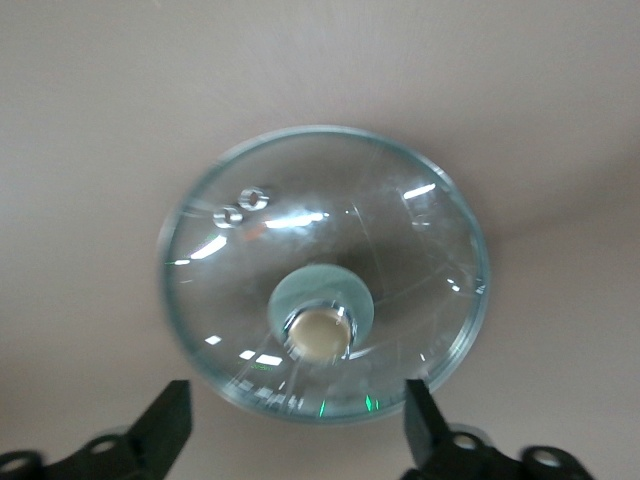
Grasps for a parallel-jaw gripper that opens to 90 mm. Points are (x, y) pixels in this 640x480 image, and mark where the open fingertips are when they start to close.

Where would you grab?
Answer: [[267, 339], [372, 280]]

